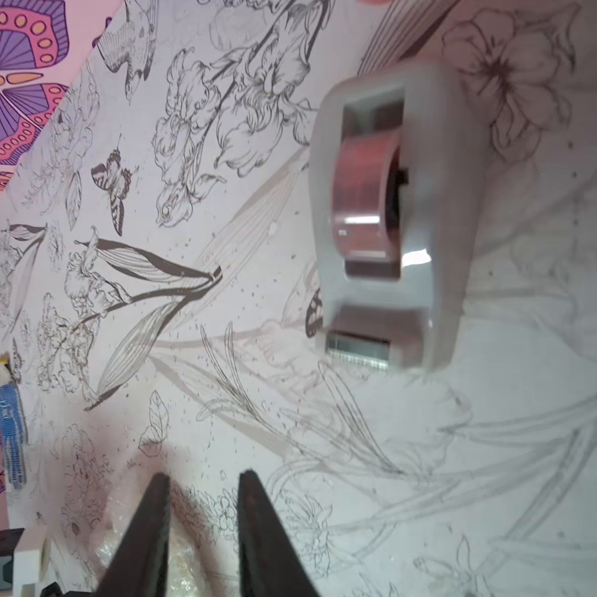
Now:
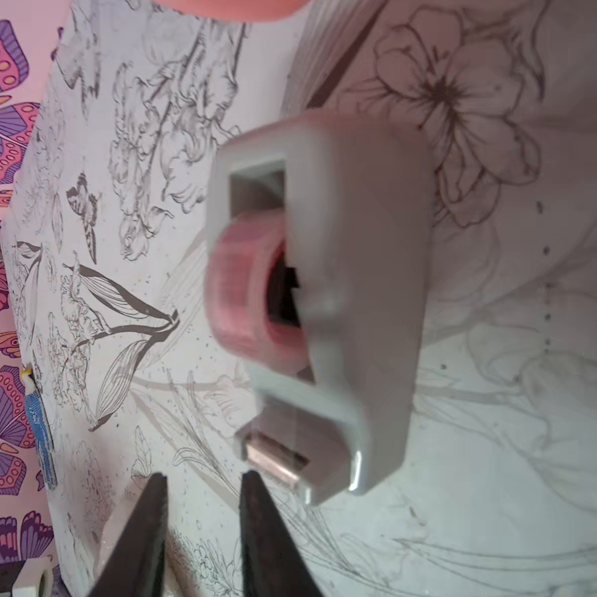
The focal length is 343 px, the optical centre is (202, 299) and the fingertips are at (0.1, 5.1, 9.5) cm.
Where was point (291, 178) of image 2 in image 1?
[409, 101]
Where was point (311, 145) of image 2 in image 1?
[427, 76]
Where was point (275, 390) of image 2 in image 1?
[353, 297]
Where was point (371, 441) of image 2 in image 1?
[440, 325]
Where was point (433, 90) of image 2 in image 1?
[490, 67]
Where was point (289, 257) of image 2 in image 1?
[402, 161]
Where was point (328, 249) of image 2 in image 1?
[439, 150]
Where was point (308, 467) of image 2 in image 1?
[391, 343]
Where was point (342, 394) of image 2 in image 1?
[424, 279]
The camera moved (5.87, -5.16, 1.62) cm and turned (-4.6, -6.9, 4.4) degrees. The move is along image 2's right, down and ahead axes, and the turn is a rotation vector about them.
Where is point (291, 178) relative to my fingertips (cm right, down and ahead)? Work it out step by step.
Same point in image 1: (409, 101)
Lens distortion: small
Corrected for the turn = (409, 101) rotated by (4.6, 6.9, -4.4) degrees = (465, 23)
Shift in x = 465 - 291 = 174 px
Pixels from centre = 465 - 202 = 263 px
Depth = (focal length * move right - pixels from centre * move ahead) / shift = (343 * 5.87 - 263 * 1.62) / 174 = (2013.41 - 426.06) / 174 = 1587.35 / 174 = 9.1 cm
Right of the camera ≈ 2.4 cm
Down from the camera ≈ -3.0 cm
Offset = (right, down, depth) - fingertips = (2.4, -3.0, 9.1) - (0.1, 5.1, 9.5) = (2.3, -8.1, -0.4) cm
Between the fingers? no
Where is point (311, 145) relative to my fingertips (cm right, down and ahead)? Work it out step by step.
Same point in image 1: (427, 76)
Lens distortion: small
Corrected for the turn = (427, 76) rotated by (4.6, 6.9, -4.4) degrees = (487, -11)
Shift in x = 487 - 311 = 176 px
Pixels from centre = 487 - 202 = 285 px
Depth = (focal length * move right - pixels from centre * move ahead) / shift = (343 * 5.87 - 285 * 1.62) / 176 = (2013.41 - 461.7) / 176 = 1551.71 / 176 = 8.8 cm
Right of the camera ≈ 2.8 cm
Down from the camera ≈ -3.7 cm
Offset = (right, down, depth) - fingertips = (2.8, -3.7, 8.8) - (0.1, 5.1, 9.5) = (2.7, -8.8, -0.7) cm
Between the fingers? no
